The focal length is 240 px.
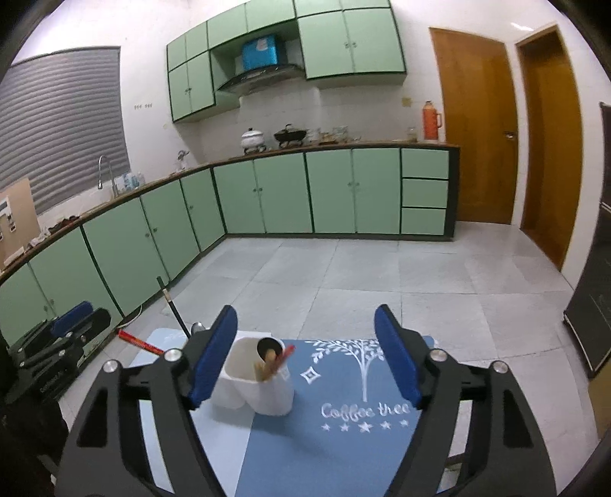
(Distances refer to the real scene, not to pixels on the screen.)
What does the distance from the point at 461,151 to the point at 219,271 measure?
7.960ft

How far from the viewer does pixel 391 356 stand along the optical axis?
9.0 centimetres

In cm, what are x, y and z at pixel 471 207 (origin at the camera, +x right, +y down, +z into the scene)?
(169.4, -43.4, 194.0)

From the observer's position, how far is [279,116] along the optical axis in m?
2.090

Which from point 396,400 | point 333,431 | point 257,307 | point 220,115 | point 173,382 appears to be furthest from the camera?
point 220,115

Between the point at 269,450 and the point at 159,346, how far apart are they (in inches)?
13.52

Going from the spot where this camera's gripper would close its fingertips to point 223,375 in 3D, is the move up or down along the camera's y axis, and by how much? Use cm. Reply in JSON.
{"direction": "down", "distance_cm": 11.3}

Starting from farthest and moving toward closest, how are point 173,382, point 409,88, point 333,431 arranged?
point 409,88 → point 333,431 → point 173,382

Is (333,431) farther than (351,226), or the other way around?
(351,226)

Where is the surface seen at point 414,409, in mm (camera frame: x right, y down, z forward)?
(160, 237, 262)

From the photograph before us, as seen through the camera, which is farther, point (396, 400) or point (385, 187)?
point (385, 187)

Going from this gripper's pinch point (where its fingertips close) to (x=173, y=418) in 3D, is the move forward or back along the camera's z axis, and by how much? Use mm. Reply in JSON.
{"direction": "back", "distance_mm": 84}

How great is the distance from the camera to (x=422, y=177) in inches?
59.73

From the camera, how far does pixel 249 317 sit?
124.3 centimetres

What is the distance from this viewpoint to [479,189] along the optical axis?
182.8 centimetres

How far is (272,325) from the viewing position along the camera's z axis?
1.164m

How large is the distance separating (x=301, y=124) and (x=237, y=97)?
2.587 feet

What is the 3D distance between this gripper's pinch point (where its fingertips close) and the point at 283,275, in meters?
1.468

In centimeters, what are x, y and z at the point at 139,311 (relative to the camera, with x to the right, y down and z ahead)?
(-119.2, 43.3, 131.6)

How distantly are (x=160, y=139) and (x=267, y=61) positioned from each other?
1.315m

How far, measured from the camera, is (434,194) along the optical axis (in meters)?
1.541

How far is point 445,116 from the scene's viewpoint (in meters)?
1.624

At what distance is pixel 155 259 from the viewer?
143.5cm

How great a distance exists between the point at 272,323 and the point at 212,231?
4.230 ft

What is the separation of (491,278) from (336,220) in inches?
50.75

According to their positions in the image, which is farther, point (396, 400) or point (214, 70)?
point (214, 70)

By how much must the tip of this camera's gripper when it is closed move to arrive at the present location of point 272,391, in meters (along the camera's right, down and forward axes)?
(-0.043, 0.136, 0.118)
